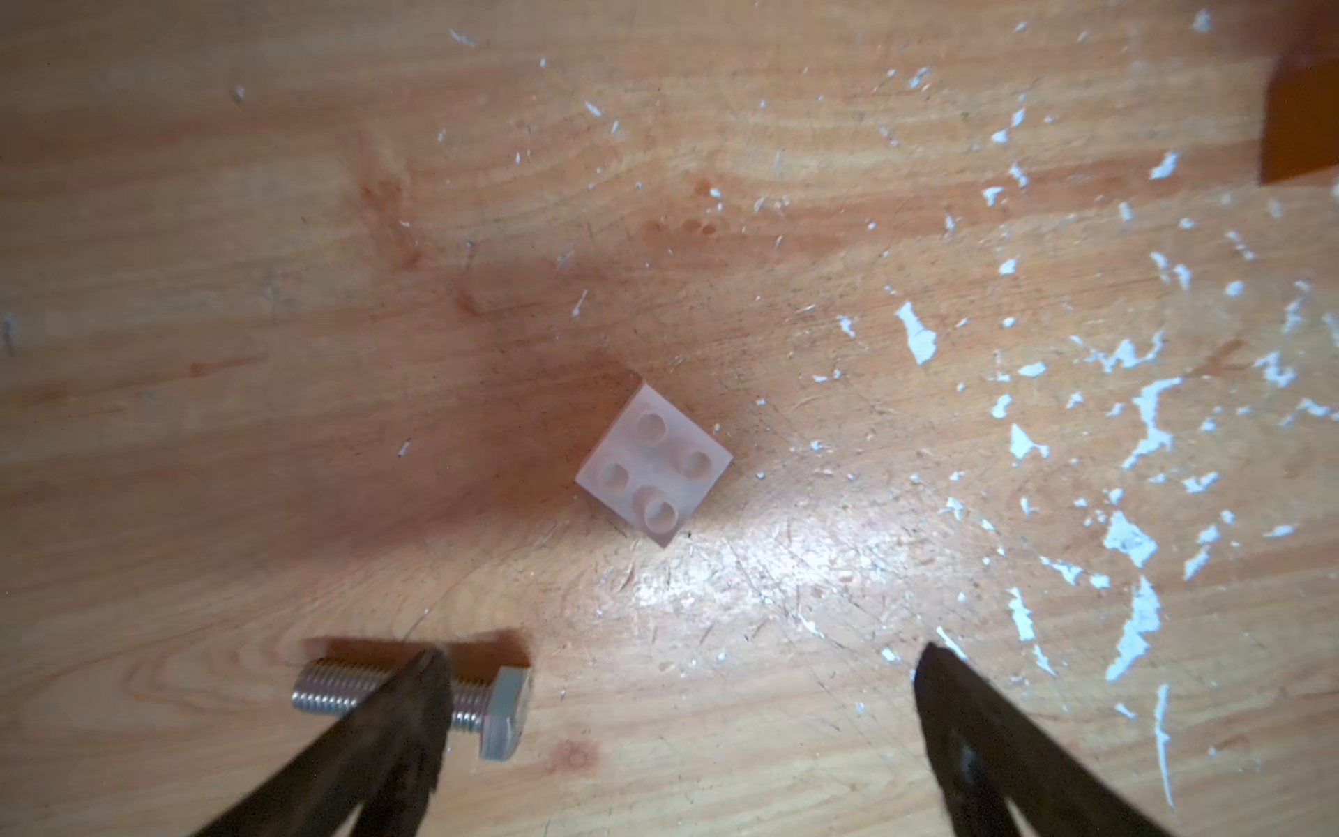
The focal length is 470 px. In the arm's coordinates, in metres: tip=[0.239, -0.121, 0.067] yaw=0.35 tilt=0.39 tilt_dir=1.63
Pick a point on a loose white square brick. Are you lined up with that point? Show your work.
Loose white square brick: at (653, 465)
Where the gripper would land: (657, 552)
Error right in the image ≈ -0.002 m
Error up in the image ≈ 0.030 m
Image right, in the arm's axes = (cos(yaw), sin(yaw)) = (cos(0.35), sin(0.35)) = (0.939, 0.343)
Image up, in the arm's axes = (-sin(yaw), cos(yaw)) = (-0.343, 0.939)
Move = error right × image right + error up × image up = -0.002 × (0.939, 0.343) + 0.030 × (-0.343, 0.939) = (-0.012, 0.027) m
Target = tip + move = (0.239, -0.121) + (-0.012, 0.027) = (0.227, -0.094) m
Length of the move = √((-0.012)² + 0.027²) = 0.030 m
Lined up (within 0.02 m)? 0.030 ≥ 0.02, so no
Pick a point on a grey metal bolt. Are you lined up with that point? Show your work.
Grey metal bolt: at (500, 713)
Where the gripper would land: (657, 552)
Error right in the image ≈ -0.046 m
Error up in the image ≈ -0.035 m
Image right, in the arm's axes = (cos(yaw), sin(yaw)) = (cos(0.35), sin(0.35)) = (0.939, 0.343)
Image up, in the arm's axes = (-sin(yaw), cos(yaw)) = (-0.343, 0.939)
Move = error right × image right + error up × image up = -0.046 × (0.939, 0.343) + (-0.035) × (-0.343, 0.939) = (-0.031, -0.049) m
Target = tip + move = (0.239, -0.121) + (-0.031, -0.049) = (0.208, -0.170) m
Length of the move = √((-0.031)² + (-0.049)²) = 0.058 m
Lined up (within 0.02 m)? 0.058 ≥ 0.02, so no
